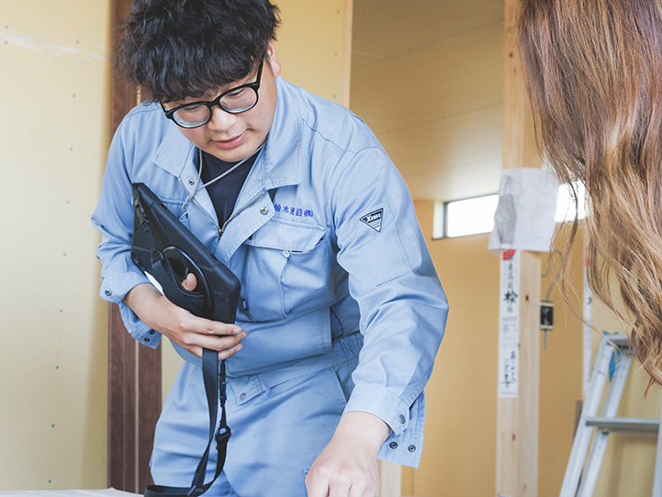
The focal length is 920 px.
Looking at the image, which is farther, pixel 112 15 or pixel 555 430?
pixel 555 430

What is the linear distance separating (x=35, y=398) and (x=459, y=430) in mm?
5685

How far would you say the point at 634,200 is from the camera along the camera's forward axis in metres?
1.01

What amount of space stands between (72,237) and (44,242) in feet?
0.29

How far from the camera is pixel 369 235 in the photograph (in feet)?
4.82

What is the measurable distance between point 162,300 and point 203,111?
0.35 metres

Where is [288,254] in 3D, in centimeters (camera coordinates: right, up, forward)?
(-7, -1, 159)

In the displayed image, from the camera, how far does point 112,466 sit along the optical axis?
9.07 ft

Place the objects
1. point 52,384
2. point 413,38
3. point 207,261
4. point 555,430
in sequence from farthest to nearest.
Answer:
point 555,430 → point 413,38 → point 52,384 → point 207,261

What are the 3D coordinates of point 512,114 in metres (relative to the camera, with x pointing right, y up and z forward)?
(0.78, 0.57, 3.95)

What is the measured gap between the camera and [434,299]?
1430 mm

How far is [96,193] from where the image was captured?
9.56 feet

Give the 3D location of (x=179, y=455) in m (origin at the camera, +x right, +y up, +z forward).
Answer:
(-0.28, -0.38, 1.69)

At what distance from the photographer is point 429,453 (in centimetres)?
816

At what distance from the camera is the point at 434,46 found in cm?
502

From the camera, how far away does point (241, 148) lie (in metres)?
1.57

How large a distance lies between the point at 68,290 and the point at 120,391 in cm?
35

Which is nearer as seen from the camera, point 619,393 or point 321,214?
point 321,214

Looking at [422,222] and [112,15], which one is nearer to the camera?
[112,15]

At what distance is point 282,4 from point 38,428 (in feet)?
5.54

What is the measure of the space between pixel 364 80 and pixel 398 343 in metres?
4.41

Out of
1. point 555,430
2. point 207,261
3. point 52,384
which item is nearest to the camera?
point 207,261

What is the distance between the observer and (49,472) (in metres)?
2.73
